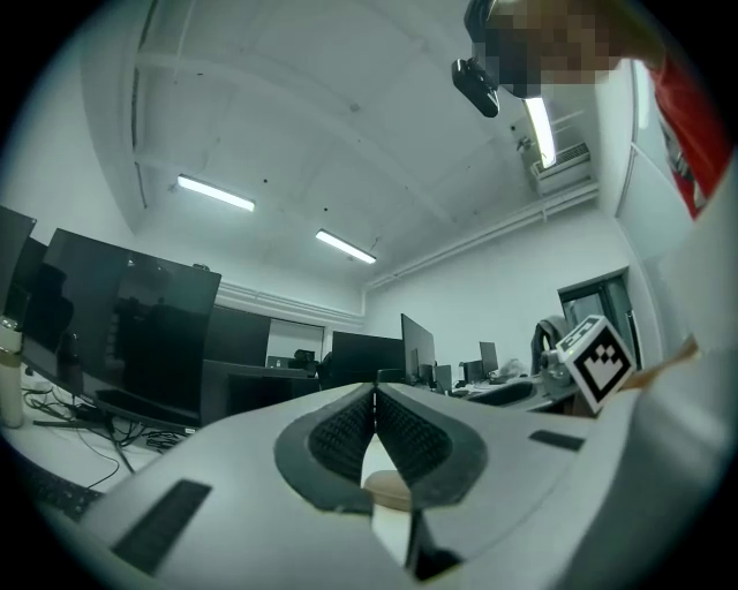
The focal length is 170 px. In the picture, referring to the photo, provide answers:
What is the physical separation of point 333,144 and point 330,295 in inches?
118.92

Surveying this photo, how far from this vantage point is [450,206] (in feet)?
8.60

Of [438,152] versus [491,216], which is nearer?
[438,152]

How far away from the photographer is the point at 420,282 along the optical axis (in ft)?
11.07

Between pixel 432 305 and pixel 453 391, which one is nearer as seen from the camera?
pixel 453 391

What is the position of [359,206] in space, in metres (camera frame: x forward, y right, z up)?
(2.754, -0.177, 1.487)

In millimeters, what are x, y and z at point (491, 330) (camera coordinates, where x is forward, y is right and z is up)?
(2268, 1828, -535)

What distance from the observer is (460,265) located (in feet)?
9.43

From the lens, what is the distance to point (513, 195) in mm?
2194

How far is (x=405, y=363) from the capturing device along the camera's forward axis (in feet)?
1.82

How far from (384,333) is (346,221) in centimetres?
239.4

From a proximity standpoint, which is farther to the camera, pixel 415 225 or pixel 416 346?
pixel 415 225

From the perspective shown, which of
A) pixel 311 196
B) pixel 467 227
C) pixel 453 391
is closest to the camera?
pixel 453 391

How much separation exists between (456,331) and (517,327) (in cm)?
94.1

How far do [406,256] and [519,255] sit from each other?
2.23m

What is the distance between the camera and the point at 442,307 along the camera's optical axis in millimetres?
2938

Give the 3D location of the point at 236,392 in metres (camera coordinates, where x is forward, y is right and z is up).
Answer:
(0.402, -0.394, -0.291)

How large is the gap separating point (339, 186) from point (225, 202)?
213.3 cm

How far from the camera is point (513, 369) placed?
1809mm

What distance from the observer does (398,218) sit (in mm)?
2923

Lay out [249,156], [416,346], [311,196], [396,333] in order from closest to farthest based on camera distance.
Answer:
[416,346]
[249,156]
[311,196]
[396,333]

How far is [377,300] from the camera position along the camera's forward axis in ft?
13.37

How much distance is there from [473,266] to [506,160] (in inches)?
68.79
